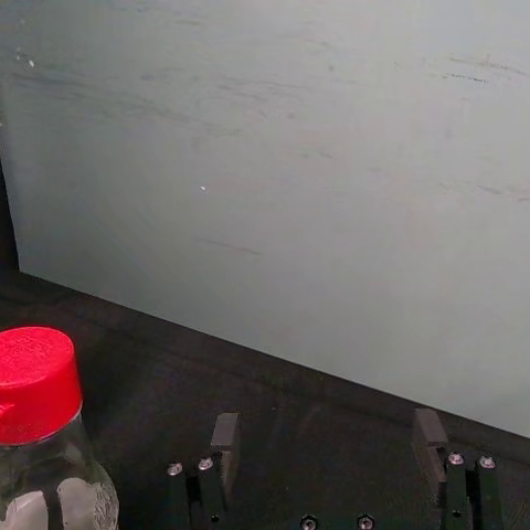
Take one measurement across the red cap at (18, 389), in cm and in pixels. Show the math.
Physical span ≈ 3.4 cm
Endpoints: (9, 330), (27, 442)
Apparent span = √((27 - 9)² + (442 - 330)²) = 113 px
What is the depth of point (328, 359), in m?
0.75
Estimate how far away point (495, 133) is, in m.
0.54
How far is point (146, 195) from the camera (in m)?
0.73
